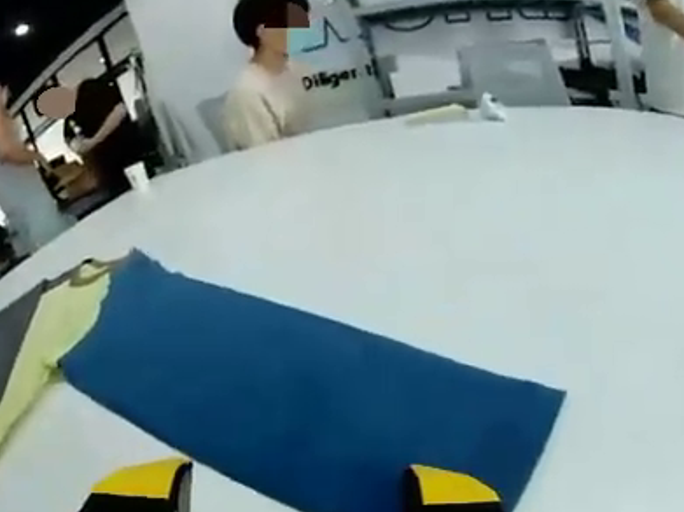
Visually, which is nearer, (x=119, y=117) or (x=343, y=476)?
(x=343, y=476)

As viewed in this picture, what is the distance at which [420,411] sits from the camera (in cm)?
14.7

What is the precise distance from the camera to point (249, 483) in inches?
5.03

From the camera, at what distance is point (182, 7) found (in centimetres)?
220.6

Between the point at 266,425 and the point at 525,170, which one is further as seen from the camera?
the point at 525,170

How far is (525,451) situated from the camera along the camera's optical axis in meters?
0.117

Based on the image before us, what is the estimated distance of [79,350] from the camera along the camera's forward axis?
0.244 meters

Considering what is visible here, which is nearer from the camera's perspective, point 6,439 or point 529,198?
point 6,439

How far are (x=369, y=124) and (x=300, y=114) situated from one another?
0.299 meters

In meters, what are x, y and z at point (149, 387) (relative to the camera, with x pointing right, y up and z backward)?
(-0.115, -0.079, -0.192)

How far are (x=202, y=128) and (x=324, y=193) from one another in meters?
2.571

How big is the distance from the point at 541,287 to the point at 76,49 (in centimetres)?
488.8

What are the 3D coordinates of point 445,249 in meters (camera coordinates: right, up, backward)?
(0.077, 0.006, -0.271)

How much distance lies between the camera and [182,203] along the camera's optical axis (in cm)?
63.7

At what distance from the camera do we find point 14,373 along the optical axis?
235mm

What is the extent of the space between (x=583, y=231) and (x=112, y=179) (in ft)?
8.136

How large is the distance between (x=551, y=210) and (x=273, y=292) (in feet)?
0.821

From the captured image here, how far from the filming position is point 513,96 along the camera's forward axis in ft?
4.510

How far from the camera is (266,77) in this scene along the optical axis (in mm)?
1038

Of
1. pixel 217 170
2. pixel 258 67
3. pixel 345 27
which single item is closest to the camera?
pixel 217 170

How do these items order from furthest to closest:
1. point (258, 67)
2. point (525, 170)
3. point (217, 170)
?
point (258, 67) > point (217, 170) > point (525, 170)

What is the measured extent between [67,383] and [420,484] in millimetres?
264

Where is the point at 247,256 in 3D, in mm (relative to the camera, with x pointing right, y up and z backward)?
(-88, 1, -338)
